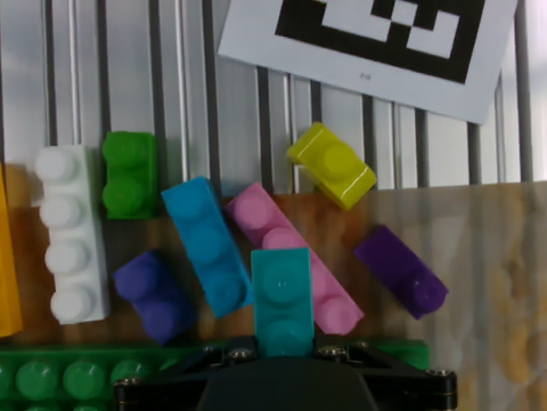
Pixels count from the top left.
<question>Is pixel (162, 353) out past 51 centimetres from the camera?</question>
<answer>Nope</answer>
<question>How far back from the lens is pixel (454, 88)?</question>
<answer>39.4 centimetres</answer>
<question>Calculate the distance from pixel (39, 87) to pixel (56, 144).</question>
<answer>4.4 centimetres</answer>
